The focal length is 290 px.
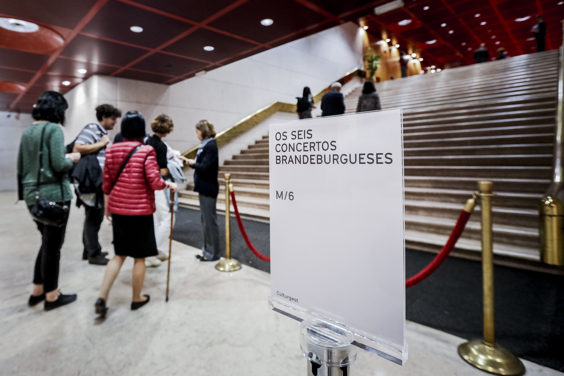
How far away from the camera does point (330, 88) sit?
12.8 m

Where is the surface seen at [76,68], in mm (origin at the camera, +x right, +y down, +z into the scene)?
(-4629, -2694, 6570)

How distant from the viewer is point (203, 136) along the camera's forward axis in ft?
11.0

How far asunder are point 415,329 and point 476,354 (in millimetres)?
389

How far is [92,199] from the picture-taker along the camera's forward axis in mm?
3174

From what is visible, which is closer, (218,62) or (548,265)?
(548,265)

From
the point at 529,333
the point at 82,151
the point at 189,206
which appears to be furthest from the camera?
the point at 189,206

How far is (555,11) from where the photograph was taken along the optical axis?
40.1 feet

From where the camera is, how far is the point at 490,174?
171 inches

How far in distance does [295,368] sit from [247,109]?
30.5 feet

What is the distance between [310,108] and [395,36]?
1127 centimetres

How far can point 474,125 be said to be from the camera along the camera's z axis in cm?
566

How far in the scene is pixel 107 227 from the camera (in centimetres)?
527

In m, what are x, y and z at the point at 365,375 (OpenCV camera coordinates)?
(0.46, 1.04, 1.62)

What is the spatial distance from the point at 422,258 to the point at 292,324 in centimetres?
200

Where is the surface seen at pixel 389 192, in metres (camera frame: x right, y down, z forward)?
(0.30, 0.01, 0.80)

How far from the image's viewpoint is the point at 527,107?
5.62 metres

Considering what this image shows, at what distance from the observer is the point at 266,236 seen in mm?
1358

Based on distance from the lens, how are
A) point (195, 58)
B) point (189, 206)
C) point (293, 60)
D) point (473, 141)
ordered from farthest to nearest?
point (293, 60), point (189, 206), point (195, 58), point (473, 141)

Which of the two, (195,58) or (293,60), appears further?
(293,60)

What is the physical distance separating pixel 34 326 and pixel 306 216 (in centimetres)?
242

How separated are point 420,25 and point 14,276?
1626 centimetres
